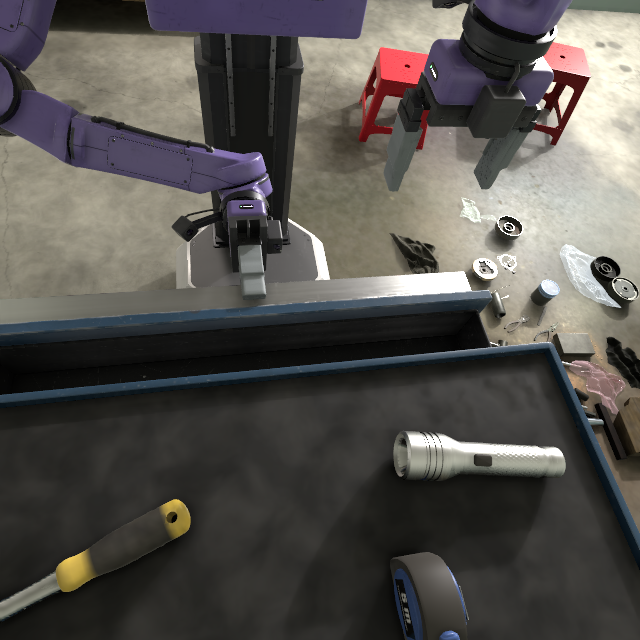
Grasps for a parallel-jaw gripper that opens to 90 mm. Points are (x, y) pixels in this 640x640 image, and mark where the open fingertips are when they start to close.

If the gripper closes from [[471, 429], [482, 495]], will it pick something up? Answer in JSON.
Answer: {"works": true}

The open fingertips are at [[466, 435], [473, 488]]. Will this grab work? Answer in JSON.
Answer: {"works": true}

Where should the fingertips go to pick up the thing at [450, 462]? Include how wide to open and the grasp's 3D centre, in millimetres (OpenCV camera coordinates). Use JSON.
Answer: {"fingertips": [[471, 435], [480, 489]], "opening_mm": 52, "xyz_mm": [154, 140, 436]}

